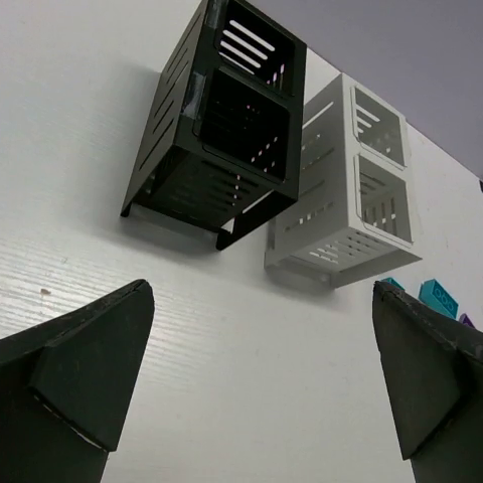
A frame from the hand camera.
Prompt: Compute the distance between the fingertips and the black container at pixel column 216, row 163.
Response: Looks like 0.159 m.

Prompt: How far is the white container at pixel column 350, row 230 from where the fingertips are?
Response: Approximately 0.218 m.

